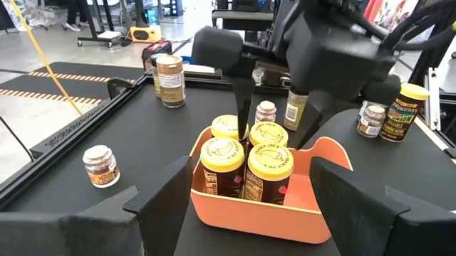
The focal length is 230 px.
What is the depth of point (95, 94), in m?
2.452
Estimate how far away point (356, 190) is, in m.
0.073
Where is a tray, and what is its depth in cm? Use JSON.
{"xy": [292, 221], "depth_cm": 25.1}
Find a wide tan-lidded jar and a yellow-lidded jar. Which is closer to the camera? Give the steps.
Wide tan-lidded jar: at (169, 70), depth ≈ 50.9 cm
Yellow-lidded jar: at (222, 151), depth ≈ 26.0 cm
Comparison: 26.0 < 50.9
Closer: yellow-lidded jar
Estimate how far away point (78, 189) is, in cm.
34.8
